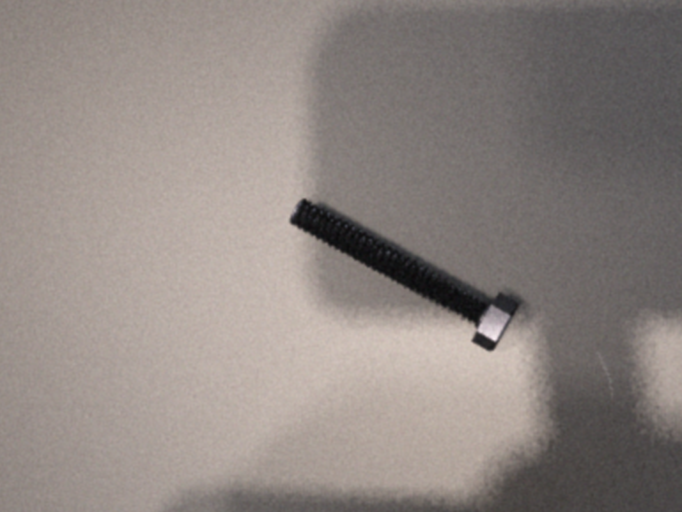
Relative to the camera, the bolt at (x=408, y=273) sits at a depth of fourteen centimetres.
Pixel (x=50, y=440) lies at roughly sixteen centimetres from the camera.
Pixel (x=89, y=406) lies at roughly fifteen centimetres from the camera.
